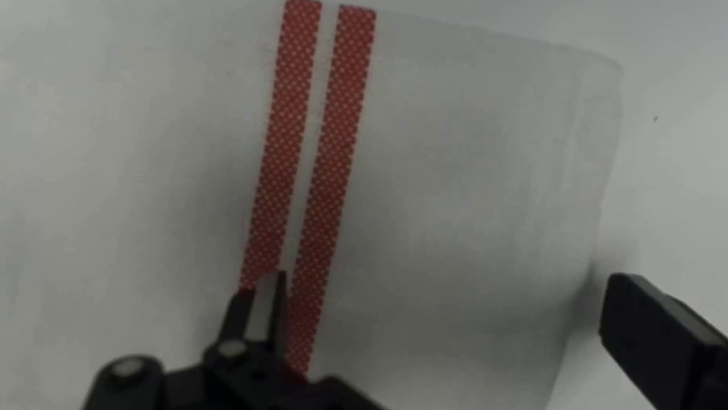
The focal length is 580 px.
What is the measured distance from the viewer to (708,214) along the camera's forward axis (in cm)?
16.5

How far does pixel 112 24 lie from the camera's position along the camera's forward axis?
0.523 feet

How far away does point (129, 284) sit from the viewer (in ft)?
0.545

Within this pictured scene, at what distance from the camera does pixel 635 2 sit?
0.534 feet

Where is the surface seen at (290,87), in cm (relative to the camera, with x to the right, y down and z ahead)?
(-2.1, -3.3, 16.2)

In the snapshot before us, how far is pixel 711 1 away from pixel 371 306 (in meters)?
0.124

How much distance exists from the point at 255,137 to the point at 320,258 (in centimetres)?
3.9

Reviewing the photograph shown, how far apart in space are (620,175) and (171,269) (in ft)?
0.428

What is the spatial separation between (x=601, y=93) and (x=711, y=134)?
0.032m

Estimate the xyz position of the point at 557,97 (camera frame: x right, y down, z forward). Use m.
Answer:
(0.053, -0.030, 0.163)

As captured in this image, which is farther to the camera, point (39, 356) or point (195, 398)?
point (39, 356)

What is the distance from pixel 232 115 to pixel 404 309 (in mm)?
74

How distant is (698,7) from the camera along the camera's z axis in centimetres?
16.3

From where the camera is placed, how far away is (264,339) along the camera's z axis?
0.117 metres

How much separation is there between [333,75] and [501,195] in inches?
2.28

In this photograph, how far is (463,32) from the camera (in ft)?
0.531

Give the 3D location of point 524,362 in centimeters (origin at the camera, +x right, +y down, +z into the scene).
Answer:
(4.7, 4.6, 16.9)

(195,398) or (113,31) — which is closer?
(195,398)

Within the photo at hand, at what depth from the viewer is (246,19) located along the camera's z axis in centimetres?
16.0

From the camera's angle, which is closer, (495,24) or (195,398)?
(195,398)

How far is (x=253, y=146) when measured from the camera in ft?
0.535
